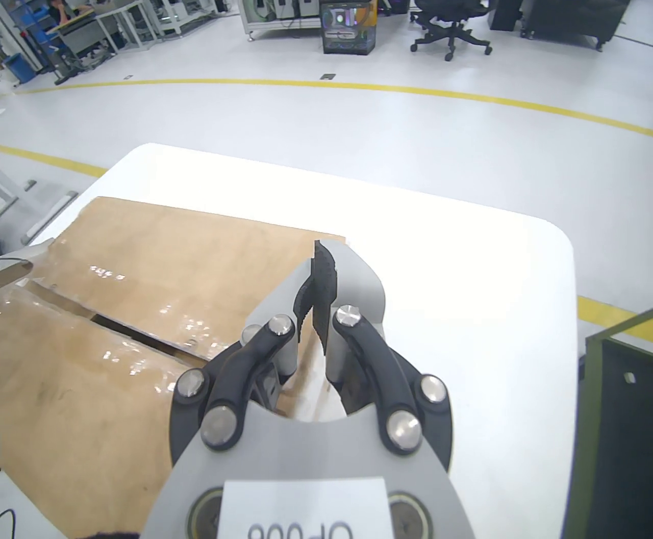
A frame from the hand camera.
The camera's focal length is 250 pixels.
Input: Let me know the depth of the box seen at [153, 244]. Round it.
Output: About 9 inches.
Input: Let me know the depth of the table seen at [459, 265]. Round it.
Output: About 13 inches.
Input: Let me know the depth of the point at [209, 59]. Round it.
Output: About 105 inches.
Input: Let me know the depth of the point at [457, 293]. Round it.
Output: About 13 inches.
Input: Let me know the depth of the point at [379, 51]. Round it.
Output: About 85 inches.
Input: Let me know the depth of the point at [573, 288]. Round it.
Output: About 12 inches.
